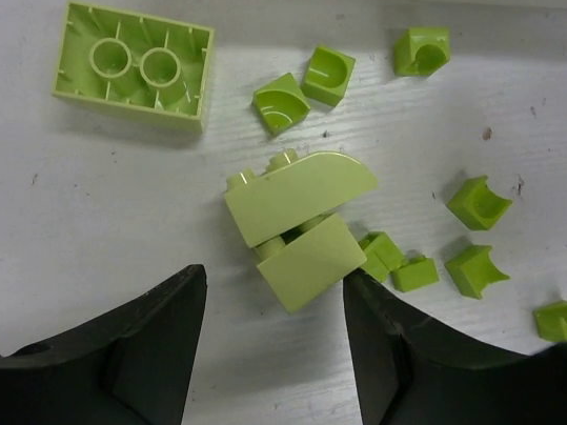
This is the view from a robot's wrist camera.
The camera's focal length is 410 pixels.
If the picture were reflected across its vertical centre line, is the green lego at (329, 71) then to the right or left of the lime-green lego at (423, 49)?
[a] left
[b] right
b
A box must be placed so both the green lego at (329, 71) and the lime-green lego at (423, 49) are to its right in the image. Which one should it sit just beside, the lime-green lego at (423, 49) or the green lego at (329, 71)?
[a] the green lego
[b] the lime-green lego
a
